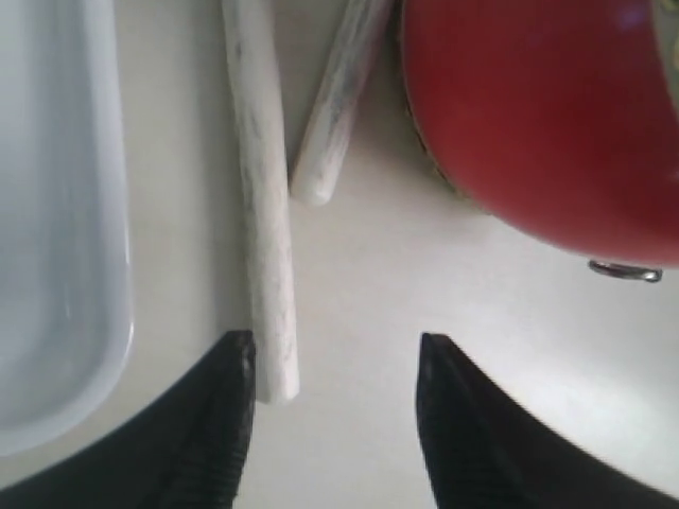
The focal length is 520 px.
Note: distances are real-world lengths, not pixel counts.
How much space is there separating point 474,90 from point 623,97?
38mm

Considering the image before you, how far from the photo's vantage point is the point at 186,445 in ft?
0.236

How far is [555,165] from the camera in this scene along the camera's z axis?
4.88 inches

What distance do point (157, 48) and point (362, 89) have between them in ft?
0.200

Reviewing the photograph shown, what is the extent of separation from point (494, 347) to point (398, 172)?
0.270ft

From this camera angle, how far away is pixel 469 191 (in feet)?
0.547

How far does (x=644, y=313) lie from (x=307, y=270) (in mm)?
171

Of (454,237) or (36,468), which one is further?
(454,237)

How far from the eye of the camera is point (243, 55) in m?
0.150

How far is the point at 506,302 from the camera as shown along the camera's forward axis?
208 mm

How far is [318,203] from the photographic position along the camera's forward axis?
0.536ft

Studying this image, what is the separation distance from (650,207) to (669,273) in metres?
0.161

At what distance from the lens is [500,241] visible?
0.203 metres

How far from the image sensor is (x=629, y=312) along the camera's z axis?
0.785ft

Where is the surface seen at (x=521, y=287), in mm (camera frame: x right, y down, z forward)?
(74, 23, 210)

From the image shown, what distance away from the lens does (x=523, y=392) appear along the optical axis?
21.7 centimetres

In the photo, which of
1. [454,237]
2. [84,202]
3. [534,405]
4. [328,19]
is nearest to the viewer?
[84,202]

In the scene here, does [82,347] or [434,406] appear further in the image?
[82,347]

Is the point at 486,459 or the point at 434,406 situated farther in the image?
the point at 434,406

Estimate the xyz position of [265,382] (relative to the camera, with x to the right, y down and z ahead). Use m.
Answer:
(-0.023, 0.048, 0.167)

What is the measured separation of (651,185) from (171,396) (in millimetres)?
103

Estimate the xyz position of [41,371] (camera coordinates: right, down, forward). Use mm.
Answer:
(-78, 37, 139)

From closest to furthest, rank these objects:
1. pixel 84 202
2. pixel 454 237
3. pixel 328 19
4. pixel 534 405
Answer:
1. pixel 84 202
2. pixel 328 19
3. pixel 454 237
4. pixel 534 405
